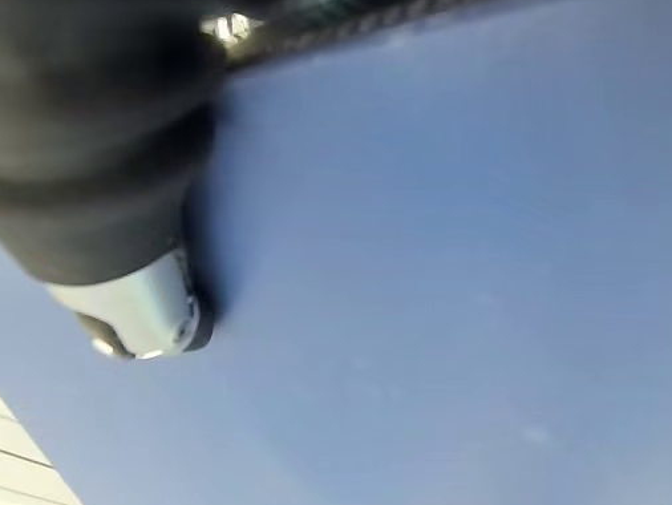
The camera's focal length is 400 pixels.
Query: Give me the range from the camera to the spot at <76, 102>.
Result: 48 mm
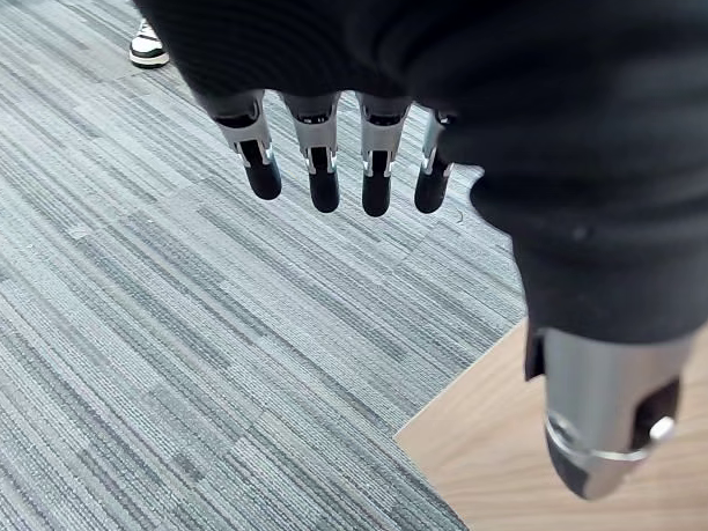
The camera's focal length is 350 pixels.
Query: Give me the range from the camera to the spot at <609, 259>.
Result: 44 mm
